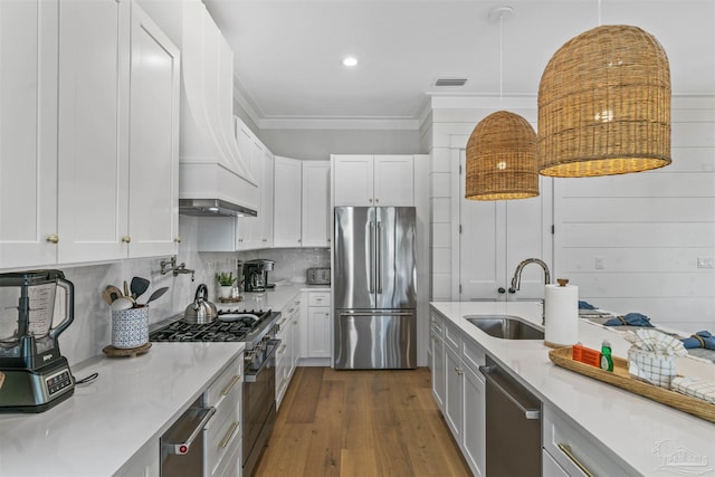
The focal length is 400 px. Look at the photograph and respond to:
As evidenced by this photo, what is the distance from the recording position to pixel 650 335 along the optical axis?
135 cm

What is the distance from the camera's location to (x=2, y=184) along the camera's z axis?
3.05ft

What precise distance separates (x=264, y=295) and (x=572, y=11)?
3.30 metres

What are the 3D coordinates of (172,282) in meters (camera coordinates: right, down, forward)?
(-1.23, 0.29, 2.65)

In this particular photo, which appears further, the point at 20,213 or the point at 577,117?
the point at 577,117

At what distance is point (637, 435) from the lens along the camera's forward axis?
1.04 m

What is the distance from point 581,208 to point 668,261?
1112 mm

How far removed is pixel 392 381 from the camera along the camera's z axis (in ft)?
12.8

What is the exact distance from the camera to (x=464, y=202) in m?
4.20

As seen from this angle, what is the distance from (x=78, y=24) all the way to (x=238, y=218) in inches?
80.8

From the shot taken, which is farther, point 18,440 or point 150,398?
point 150,398

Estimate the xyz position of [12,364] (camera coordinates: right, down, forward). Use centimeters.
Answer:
(-102, 37, 118)

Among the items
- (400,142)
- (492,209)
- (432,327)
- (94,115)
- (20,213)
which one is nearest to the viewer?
(20,213)

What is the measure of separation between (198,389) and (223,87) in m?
1.88

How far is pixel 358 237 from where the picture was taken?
4.19m

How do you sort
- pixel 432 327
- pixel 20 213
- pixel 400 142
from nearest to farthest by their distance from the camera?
pixel 20 213 → pixel 432 327 → pixel 400 142

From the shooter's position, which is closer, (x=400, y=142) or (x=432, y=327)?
(x=432, y=327)

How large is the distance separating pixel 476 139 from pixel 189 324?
205 cm

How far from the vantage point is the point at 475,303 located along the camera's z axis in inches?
127

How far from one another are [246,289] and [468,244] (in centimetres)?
236

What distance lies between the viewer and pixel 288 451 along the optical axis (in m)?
2.62

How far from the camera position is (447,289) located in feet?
13.8

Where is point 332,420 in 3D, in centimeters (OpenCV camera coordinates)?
(-19, 140, 307)
